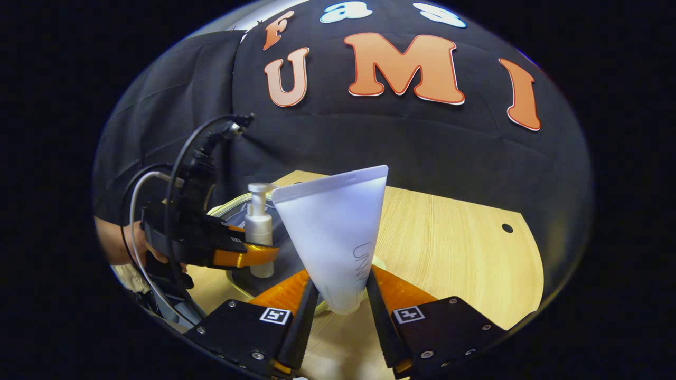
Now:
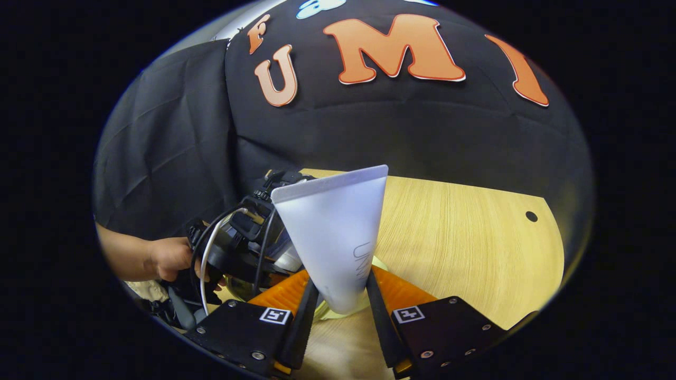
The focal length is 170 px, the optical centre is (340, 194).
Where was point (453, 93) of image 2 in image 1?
[450, 115]
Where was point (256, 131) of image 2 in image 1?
[254, 128]
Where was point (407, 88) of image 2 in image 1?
[410, 106]
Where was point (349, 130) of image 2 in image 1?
[348, 138]
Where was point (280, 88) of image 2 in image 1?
[288, 89]
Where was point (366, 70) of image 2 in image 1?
[375, 85]
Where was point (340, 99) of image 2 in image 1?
[345, 108]
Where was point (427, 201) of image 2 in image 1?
[413, 209]
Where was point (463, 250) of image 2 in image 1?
[446, 254]
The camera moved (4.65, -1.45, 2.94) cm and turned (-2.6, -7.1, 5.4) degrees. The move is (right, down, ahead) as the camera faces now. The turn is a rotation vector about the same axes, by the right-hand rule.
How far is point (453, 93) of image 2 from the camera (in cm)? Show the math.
Same point in image 1: (450, 115)
Lens distortion: too large to triangulate
Depth ≈ 28.5 cm
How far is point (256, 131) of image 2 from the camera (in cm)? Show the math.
Same point in image 1: (254, 128)
Lens distortion: too large to triangulate
Depth ≈ 74.9 cm
